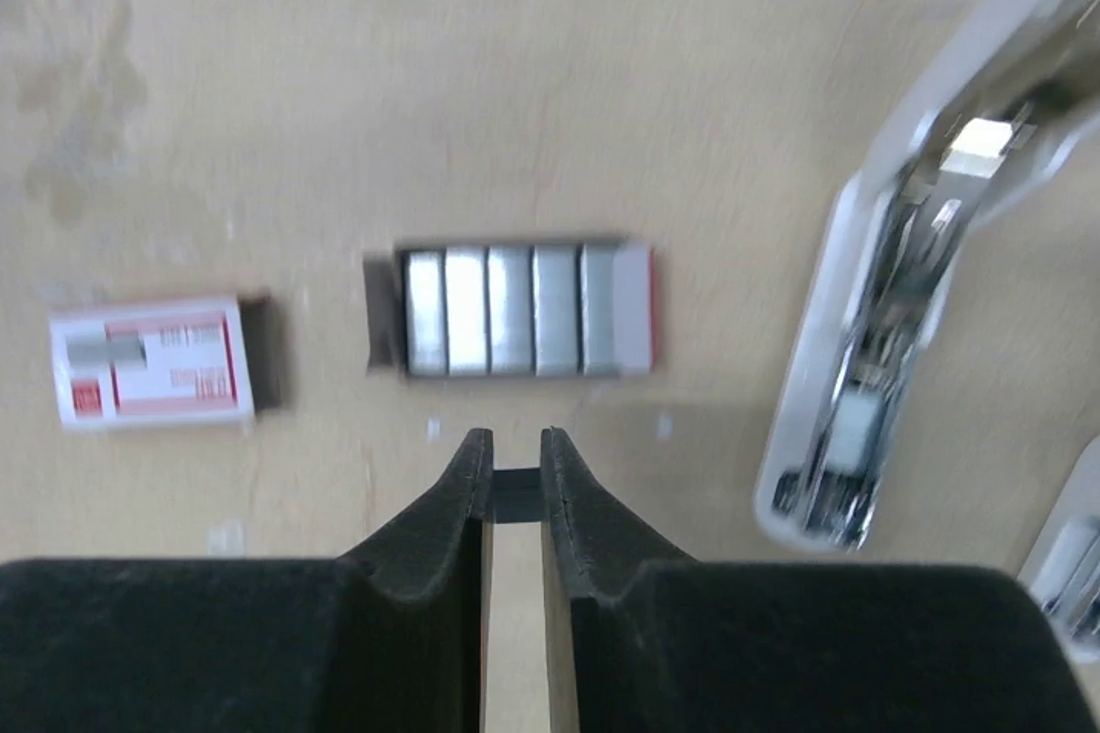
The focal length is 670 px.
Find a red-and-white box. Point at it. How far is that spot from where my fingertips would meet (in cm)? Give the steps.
Where the fingertips would meet: at (518, 443), depth ≈ 15.0 cm
Red-and-white box: at (148, 360), depth ≈ 20.6 cm
Forward = object depth − fingertip depth = 20.6 − 15.0 = 5.6 cm
Right of the fingertips ≈ -11.5 cm
Down from the fingertips ≈ -2.0 cm
Total distance = √(forward² + right² + down²) = √(5.6² + (-11.5)² + (-2.0)²) = 12.9 cm
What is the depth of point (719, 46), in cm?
18.5
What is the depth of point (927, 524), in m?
0.19
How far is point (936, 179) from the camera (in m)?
0.14
